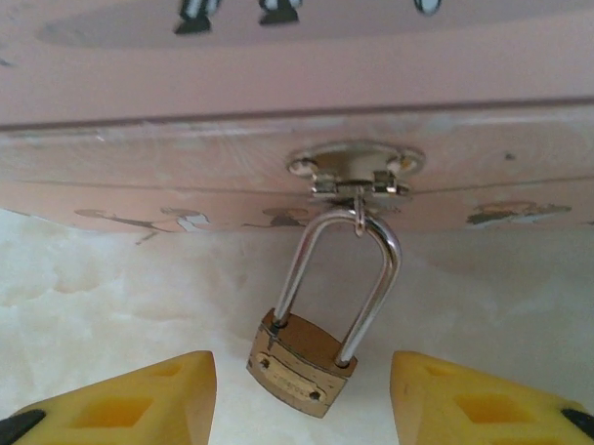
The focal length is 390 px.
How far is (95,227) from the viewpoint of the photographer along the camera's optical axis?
0.467ft

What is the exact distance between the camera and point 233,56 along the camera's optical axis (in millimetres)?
60

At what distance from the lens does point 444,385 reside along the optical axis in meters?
0.071

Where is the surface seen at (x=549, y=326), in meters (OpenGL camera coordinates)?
(0.081, -0.033, -0.121)

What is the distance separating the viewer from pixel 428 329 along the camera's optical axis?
126mm

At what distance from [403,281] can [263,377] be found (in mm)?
56

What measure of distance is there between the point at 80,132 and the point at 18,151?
0.017 meters

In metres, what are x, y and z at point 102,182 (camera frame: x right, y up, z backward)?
(-0.044, 0.009, -0.087)

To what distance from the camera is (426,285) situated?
0.425 ft

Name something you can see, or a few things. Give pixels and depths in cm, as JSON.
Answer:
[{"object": "padlock", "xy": [293, 376], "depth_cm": 11.1}, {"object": "pink box", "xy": [281, 75], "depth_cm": 5.8}]

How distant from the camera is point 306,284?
0.447 ft

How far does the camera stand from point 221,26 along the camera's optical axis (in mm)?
62

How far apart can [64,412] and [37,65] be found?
0.195 feet

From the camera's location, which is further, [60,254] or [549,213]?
[60,254]

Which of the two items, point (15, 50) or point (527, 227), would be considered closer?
point (15, 50)

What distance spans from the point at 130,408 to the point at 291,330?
0.165 feet

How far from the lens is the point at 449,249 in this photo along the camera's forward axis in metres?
0.131

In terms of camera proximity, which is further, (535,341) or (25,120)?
(535,341)
